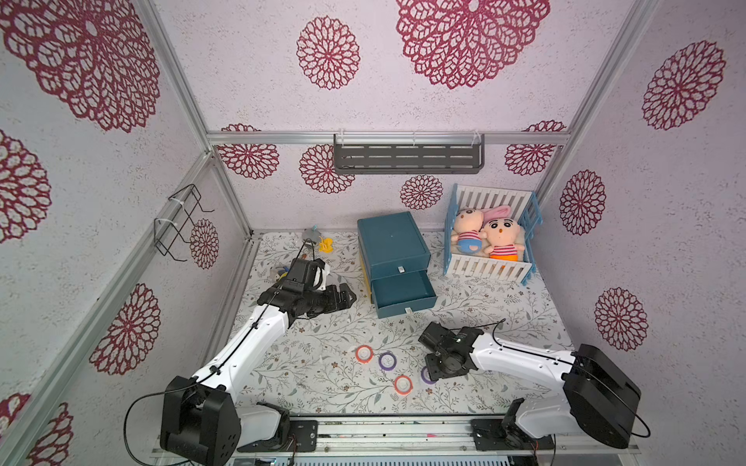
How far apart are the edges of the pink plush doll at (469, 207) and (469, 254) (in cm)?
17.6
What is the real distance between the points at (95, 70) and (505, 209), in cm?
121.6
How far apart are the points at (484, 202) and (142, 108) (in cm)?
110.9
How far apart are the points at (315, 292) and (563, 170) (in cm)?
95.7
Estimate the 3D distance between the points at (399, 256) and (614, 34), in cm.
81.0
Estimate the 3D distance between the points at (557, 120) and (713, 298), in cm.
64.5
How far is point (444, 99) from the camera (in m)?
0.881
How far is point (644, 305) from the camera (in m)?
0.727
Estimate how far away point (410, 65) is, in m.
0.809
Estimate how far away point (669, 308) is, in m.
0.665
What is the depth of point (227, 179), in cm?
106.5
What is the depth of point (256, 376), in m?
0.860
